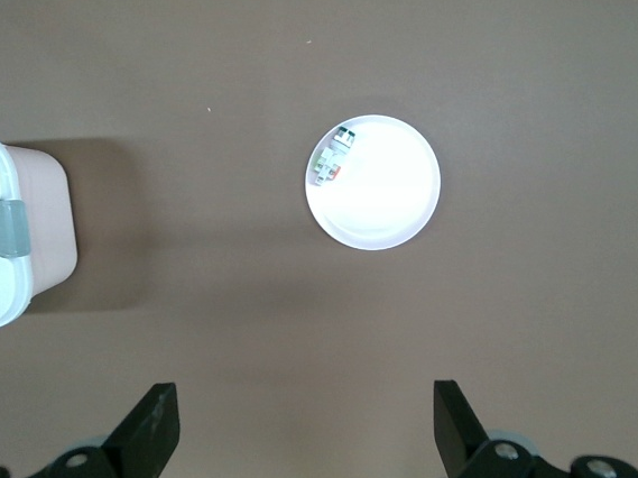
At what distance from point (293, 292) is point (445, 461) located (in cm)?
51.7

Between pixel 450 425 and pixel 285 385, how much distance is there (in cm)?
57.3

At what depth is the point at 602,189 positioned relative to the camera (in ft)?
1.908

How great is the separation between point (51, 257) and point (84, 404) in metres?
0.267

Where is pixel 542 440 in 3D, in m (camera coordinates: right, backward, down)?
(0.338, -0.644, 0.305)

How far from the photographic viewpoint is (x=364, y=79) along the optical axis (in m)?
0.588

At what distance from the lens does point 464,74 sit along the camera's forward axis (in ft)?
1.886

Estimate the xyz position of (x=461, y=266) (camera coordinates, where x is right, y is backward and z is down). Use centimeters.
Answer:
(20.4, -61.5, 3.9)

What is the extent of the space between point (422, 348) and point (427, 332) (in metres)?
0.025

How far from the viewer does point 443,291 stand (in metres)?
0.623

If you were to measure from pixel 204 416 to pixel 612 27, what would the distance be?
80.6 cm

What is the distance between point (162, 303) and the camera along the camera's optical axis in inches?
26.11

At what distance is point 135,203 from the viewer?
0.643 metres

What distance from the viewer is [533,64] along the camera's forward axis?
22.25 inches

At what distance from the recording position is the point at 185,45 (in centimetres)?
60.2

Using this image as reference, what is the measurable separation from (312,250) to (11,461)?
60.5cm

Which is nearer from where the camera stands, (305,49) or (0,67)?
(305,49)

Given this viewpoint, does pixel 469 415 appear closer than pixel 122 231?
Yes

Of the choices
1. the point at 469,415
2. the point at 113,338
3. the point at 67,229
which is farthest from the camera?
the point at 113,338

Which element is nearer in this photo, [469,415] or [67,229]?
[469,415]

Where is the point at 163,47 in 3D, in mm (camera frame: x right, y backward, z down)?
(-217, -605, -267)

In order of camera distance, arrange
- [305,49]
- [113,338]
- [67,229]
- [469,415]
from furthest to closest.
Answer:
[113,338]
[67,229]
[305,49]
[469,415]

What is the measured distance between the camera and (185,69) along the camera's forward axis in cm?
60.7
